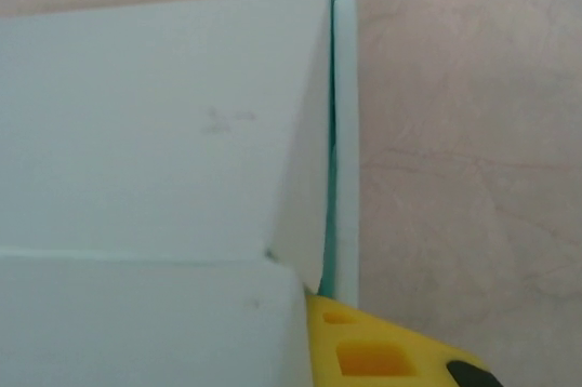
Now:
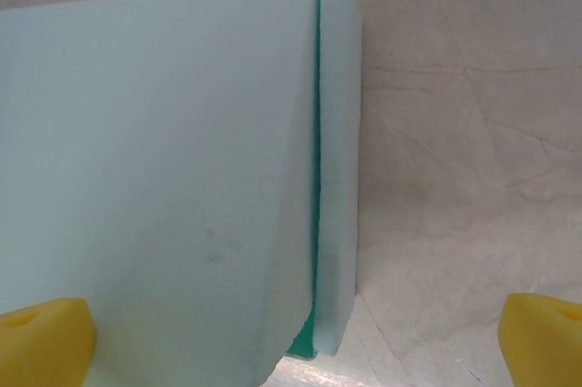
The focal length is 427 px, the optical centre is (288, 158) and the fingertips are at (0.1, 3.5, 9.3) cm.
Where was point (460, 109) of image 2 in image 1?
[472, 196]
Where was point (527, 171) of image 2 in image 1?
[541, 265]
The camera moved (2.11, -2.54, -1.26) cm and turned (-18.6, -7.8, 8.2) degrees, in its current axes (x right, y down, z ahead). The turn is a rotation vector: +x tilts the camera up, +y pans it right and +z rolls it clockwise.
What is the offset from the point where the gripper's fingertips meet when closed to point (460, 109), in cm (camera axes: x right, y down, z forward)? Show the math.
Same point in image 1: (472, 196)
Lens distortion: small
With the camera's turn undone = (472, 196) rotated by (18.6, 7.8, -8.2) degrees = (548, 18)
Parallax in y = 18 - 109 = -91 px
Pixels from centre = 18 - 158 = -140 px
Depth = (focal length * move down - pixels from centre * move ahead) / parallax = (427 * (-2.54) - (-140) * (-1.26)) / (-91) = (-1084.58 - 176.4) / (-91) = -1260.98 / (-91) = 13.9 cm
Right of the camera = (x - centre x) * depth / focal length = (460 - 288) * 13.9 / 427 = 5.6 cm
Down from the camera = (y - centre y) * depth / focal length = (109 - 158) * 13.9 / 427 = -1.6 cm
From the fingertips = (right, down, depth) - fingertips = (5.6, -1.6, 13.9) - (0.1, 3.5, 9.3) = (5.5, -5.1, 4.6) cm
Would the fingertips close on that exact spot? no
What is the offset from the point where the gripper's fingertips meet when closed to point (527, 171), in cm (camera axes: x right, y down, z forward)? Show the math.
Same point in image 1: (541, 265)
Lens distortion: small
With the camera's turn undone = (541, 265) rotated by (18.6, 7.8, -8.2) degrees = (626, 83)
Parallax in x = 626 - 527 = 99 px
Pixels from centre = 626 - 288 = 338 px
Depth = (focal length * move right - pixels from centre * move ahead) / parallax = (427 * 2.11 - 338 * (-1.26)) / 99 = (900.97 - (-425.88)) / 99 = 1326.85 / 99 = 13.4 cm
Right of the camera = (x - centre x) * depth / focal length = (527 - 288) * 13.4 / 427 = 7.5 cm
Down from the camera = (y - centre y) * depth / focal length = (171 - 158) * 13.4 / 427 = 0.4 cm
From the fingertips = (right, down, depth) - fingertips = (7.5, 0.4, 13.4) - (0.1, 3.5, 9.3) = (7.4, -3.1, 4.1) cm
Would the fingertips close on that exact spot? no
